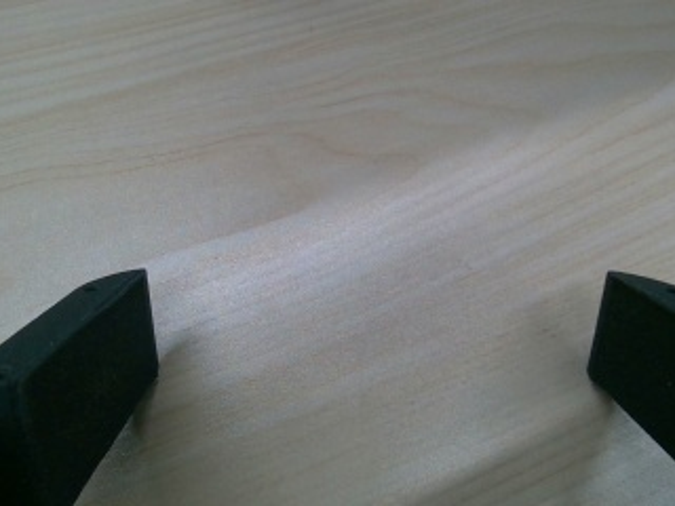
From this vantage point, how far off is the spot at column 89, row 251? Roughly is fine.
16 centimetres
From this vantage point, how far off is the wooden board near column 323, row 159? Roughly is fine.
18 centimetres
From this vantage point, how far off is the spot at column 492, row 395? Roughly is fine.
14 centimetres
From this vantage point, how far off is the spot at column 216, row 317? Roughly is fine.
15 centimetres
From this vantage point, how far off is the spot at column 526, row 454? Roughly is fine.
13 centimetres
From this vantage point, how far off is the spot at column 66, row 28? Roughly is fine.
22 centimetres
Who's closer to the camera, the spot at column 252, row 91 or the spot at column 117, row 306?
the spot at column 117, row 306
